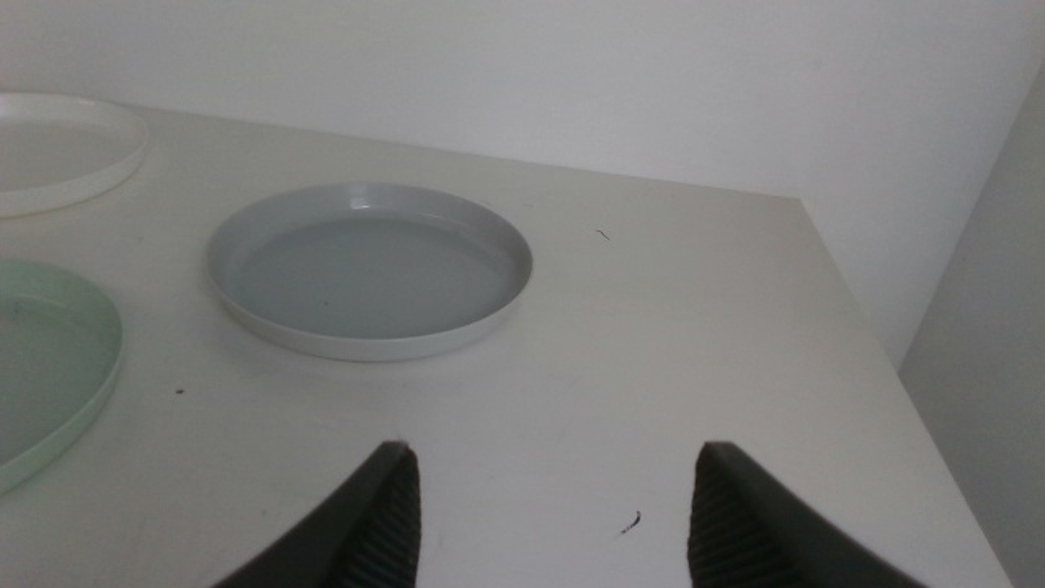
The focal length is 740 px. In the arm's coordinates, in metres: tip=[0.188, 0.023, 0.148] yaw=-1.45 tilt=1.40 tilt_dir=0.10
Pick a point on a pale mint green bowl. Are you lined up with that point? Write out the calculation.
Pale mint green bowl: at (59, 317)
Where the gripper would land if lowered vertically: below the image
Gap right in the image ≈ -0.228 m
Gap up in the image ≈ 0.229 m
Image right, in the arm's axes = (cos(yaw), sin(yaw)) = (cos(-1.45), sin(-1.45)) = (0.121, -0.993)
Image up, in the arm's axes = (-sin(yaw), cos(yaw)) = (0.993, 0.121)
Move = gap right · image right + gap up · image up = -0.228 · (0.121, -0.993) + 0.229 · (0.993, 0.121) = (0.200, 0.254) m
Target = tip + move = (0.188, 0.023) + (0.200, 0.254) = (0.388, 0.277) m
Distance to move = √(0.200² + 0.254²) = 0.323 m
Lined up (within 0.02 m)? 0.323 ≥ 0.02, so no
